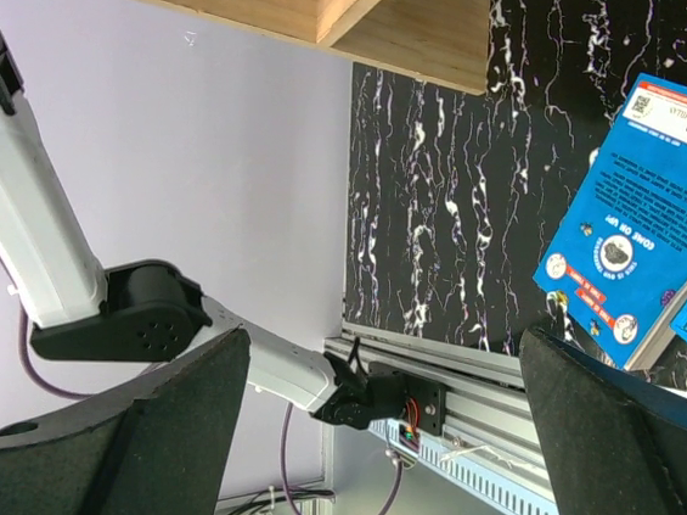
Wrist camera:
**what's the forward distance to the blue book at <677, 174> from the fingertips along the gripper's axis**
195 mm

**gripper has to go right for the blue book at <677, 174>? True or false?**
true

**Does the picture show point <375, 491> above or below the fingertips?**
below

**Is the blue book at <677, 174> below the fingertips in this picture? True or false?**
false

